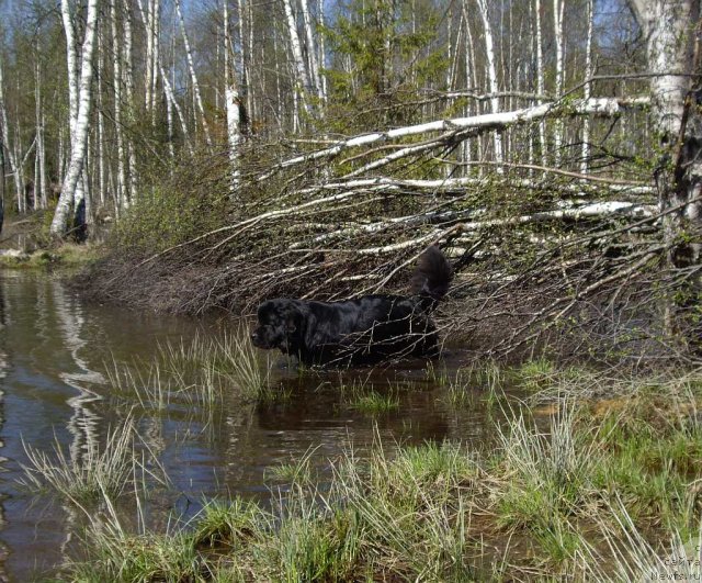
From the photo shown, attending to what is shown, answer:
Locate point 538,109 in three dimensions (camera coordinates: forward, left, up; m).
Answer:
(6.72, -1.82, 1.77)

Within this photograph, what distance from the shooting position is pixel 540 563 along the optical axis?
2.81 metres

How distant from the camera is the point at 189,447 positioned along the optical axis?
4809 mm

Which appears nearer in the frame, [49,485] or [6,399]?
[49,485]

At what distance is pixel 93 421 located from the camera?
540 cm

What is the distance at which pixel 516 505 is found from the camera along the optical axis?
3262 millimetres

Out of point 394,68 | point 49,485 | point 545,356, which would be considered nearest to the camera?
point 49,485

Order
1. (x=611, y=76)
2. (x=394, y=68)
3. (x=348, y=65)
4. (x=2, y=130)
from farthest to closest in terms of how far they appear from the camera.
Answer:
(x=2, y=130)
(x=348, y=65)
(x=394, y=68)
(x=611, y=76)

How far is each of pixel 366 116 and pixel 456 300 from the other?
3.69 m

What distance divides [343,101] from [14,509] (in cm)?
1236

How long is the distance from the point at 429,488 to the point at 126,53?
27045 millimetres

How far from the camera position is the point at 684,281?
17.2ft

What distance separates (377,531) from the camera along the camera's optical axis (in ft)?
9.80

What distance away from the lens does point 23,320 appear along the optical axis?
1049 cm

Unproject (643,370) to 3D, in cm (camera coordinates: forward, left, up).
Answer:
(509, -215, -58)

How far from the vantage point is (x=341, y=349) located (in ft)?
26.0

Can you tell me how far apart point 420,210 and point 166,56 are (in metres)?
29.7

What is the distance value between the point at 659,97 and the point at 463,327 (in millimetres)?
2617

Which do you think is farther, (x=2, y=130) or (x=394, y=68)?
(x=2, y=130)

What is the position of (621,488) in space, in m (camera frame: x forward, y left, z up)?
(3.36, -1.31, -0.95)

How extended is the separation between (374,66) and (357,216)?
7.11m

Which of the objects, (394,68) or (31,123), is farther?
(31,123)

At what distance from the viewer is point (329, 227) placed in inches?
371
